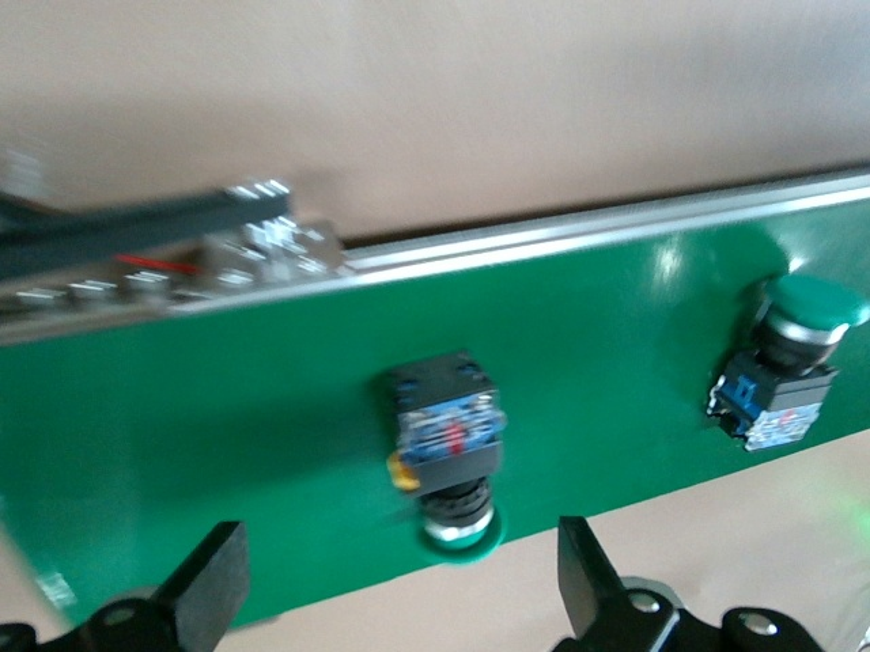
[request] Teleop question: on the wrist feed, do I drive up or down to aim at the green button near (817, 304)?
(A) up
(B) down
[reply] (A)
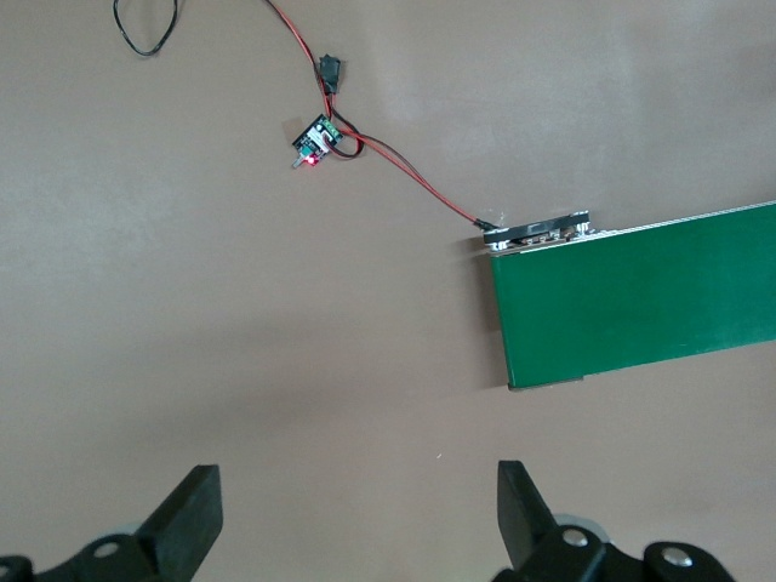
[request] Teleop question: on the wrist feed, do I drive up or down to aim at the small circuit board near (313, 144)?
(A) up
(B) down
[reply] (A)
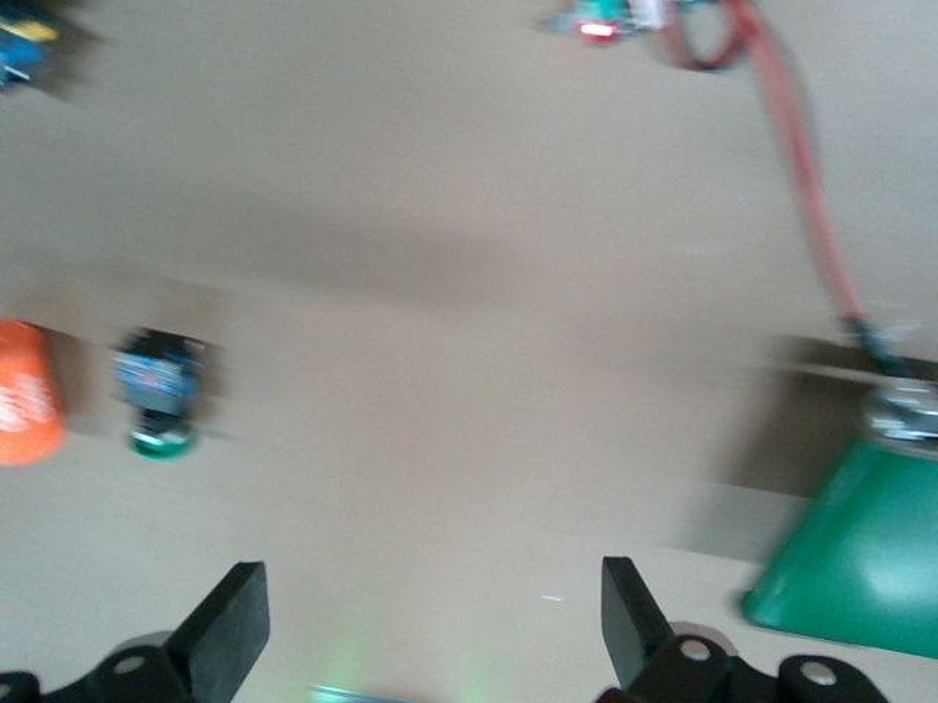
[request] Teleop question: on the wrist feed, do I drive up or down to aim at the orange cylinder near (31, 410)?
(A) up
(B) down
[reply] (A)
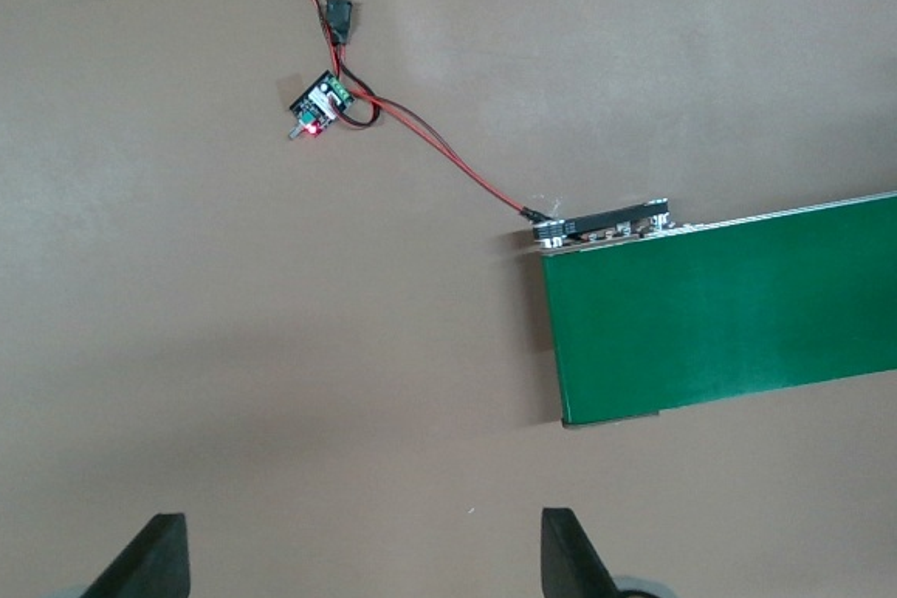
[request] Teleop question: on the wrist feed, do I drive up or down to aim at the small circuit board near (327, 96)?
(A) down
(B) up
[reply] (B)
